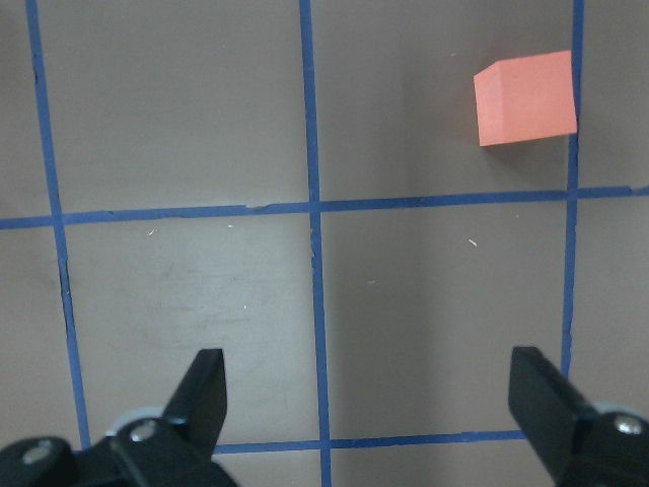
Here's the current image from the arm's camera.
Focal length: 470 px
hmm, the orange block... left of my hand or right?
right
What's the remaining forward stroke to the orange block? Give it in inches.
9.4 inches
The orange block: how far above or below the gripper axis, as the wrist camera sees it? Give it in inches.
4.2 inches up
